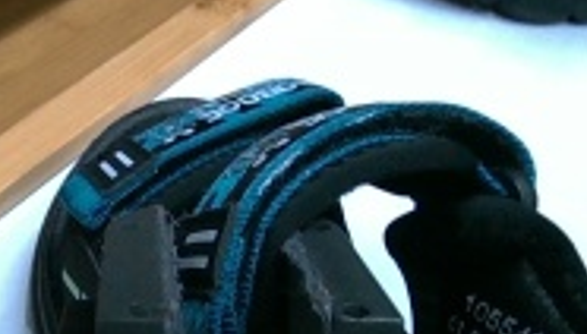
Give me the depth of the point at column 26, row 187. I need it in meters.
about 0.202m
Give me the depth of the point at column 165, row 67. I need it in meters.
about 0.249m
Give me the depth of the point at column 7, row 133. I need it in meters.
about 0.210m
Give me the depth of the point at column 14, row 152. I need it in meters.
about 0.205m
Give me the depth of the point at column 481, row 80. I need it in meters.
about 0.283m
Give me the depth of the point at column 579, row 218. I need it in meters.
about 0.232m
